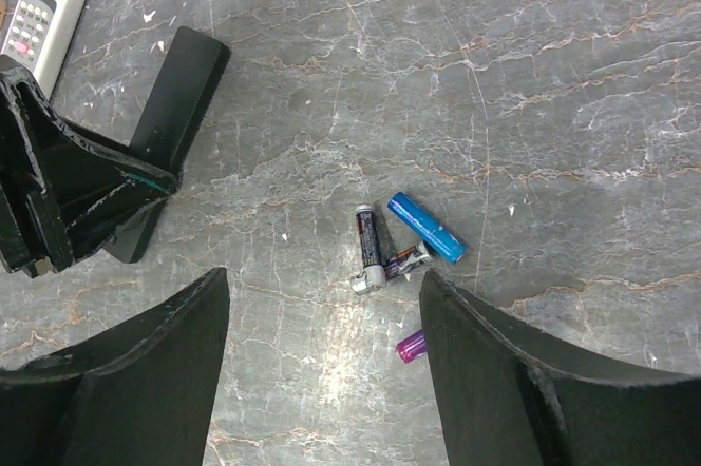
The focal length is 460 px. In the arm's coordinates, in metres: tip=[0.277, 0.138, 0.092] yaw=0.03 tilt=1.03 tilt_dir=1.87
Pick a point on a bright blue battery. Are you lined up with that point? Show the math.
Bright blue battery: at (425, 227)
Going straight down, the gripper lands at: (388, 272)
Gap right in the image ≈ 0.018 m
Gap up in the image ≈ 0.020 m
Image right, in the arm's axes = (cos(yaw), sin(yaw)) = (cos(0.03), sin(0.03)) = (1.000, 0.030)
Image up, in the arm's axes = (-sin(yaw), cos(yaw)) = (-0.030, 1.000)
Move = gap right × image right + gap up × image up = 0.018 × (1.000, 0.030) + 0.020 × (-0.030, 1.000) = (0.017, 0.021) m
Target = tip + move = (0.277, 0.138) + (0.017, 0.021) = (0.294, 0.159) m
Length of the move = √(0.017² + 0.021²) = 0.027 m
Lined up (within 0.02 m)? 0.027 ≥ 0.02, so no
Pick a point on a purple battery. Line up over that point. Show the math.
Purple battery: at (411, 345)
Going straight down, the gripper lands at: (388, 272)
Gap right in the image ≈ 0.009 m
Gap up in the image ≈ -0.034 m
Image right, in the arm's axes = (cos(yaw), sin(yaw)) = (cos(0.03), sin(0.03)) = (1.000, 0.030)
Image up, in the arm's axes = (-sin(yaw), cos(yaw)) = (-0.030, 1.000)
Move = gap right × image right + gap up × image up = 0.009 × (1.000, 0.030) + (-0.034) × (-0.030, 1.000) = (0.010, -0.034) m
Target = tip + move = (0.277, 0.138) + (0.010, -0.034) = (0.287, 0.104) m
Length of the move = √(0.010² + (-0.034)²) = 0.035 m
Lined up already (within 0.02 m)? 0.035 ≥ 0.02, so no
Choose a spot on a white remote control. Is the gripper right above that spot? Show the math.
White remote control: at (42, 18)
Going straight down, the gripper lands at: (388, 272)
Gap right in the image ≈ -0.254 m
Gap up in the image ≈ 0.182 m
Image right, in the arm's axes = (cos(yaw), sin(yaw)) = (cos(0.03), sin(0.03)) = (1.000, 0.030)
Image up, in the arm's axes = (-sin(yaw), cos(yaw)) = (-0.030, 1.000)
Move = gap right × image right + gap up × image up = -0.254 × (1.000, 0.030) + 0.182 × (-0.030, 1.000) = (-0.259, 0.174) m
Target = tip + move = (0.277, 0.138) + (-0.259, 0.174) = (0.018, 0.312) m
Length of the move = √((-0.259)² + 0.174²) = 0.312 m
Lined up (within 0.02 m)? 0.312 ≥ 0.02, so no
